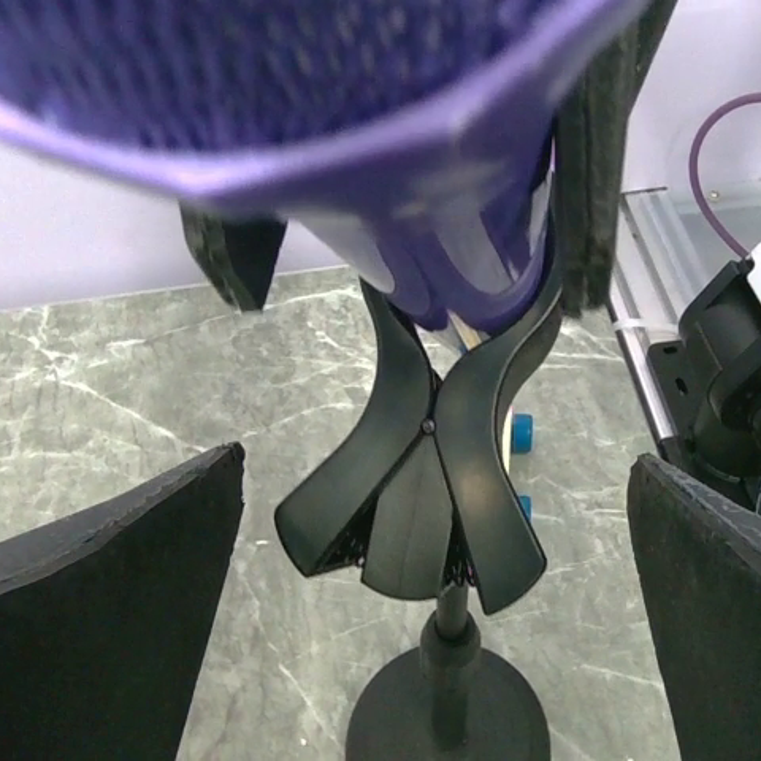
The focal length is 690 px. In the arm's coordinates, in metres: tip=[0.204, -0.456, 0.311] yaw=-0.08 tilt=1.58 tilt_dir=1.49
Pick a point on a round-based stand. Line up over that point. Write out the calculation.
Round-based stand: at (455, 725)
Going straight down, the gripper lands at: (433, 464)
Gap right in the picture ≈ -0.016 m, ignoring height (the point only appears right of the landing spot because of the viewpoint)
Gap up in the picture ≈ 0.009 m, ignoring height (the point only appears below the landing spot because of the viewpoint)
Picture right, in the arm's axes = (cos(yaw), sin(yaw)) = (cos(-0.08), sin(-0.08)) = (0.997, -0.080)
Picture up, in the arm's axes = (-sin(yaw), cos(yaw)) = (0.080, 0.997)
Move = gap right × picture right + gap up × picture up = -0.016 × (0.997, -0.080) + 0.009 × (0.080, 0.997) = (-0.015, 0.010) m
New position = tip + move = (0.204, -0.456) + (-0.015, 0.010) = (0.189, -0.446) m
Length of the move = √((-0.015)² + 0.010²) = 0.018 m
Lined up before the move (within 0.02 m)? 0.018 < 0.02, so yes
